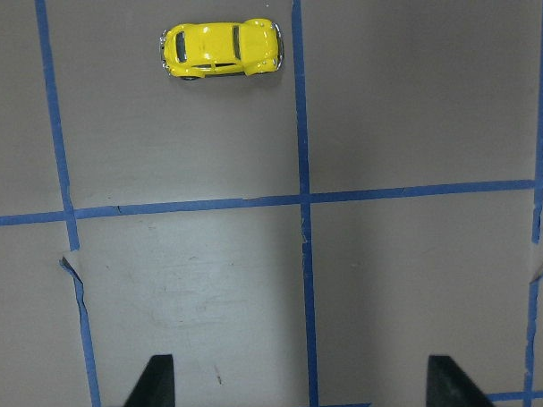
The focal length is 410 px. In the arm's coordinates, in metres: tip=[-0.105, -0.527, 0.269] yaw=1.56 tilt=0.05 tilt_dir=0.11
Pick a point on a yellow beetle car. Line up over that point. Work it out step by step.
Yellow beetle car: at (207, 49)
Going straight down, the gripper lands at: (275, 229)
Offset right in the picture: about -0.063 m
Offset up in the picture: about 0.173 m
Picture right, in the arm's axes = (cos(yaw), sin(yaw)) = (cos(1.56), sin(1.56)) = (0.011, 1.000)
Picture up, in the arm's axes = (-sin(yaw), cos(yaw)) = (-1.000, 0.011)
Move = offset right * picture right + offset up * picture up = -0.063 * (0.011, 1.000) + 0.173 * (-1.000, 0.011) = (-0.174, -0.061) m
Target = tip + move = (-0.105, -0.527) + (-0.174, -0.061) = (-0.279, -0.588) m
Distance to move = sqrt((-0.174)^2 + (-0.061)^2) = 0.184 m
Lined up before the move (within 0.02 m)? 0.184 >= 0.02, so no
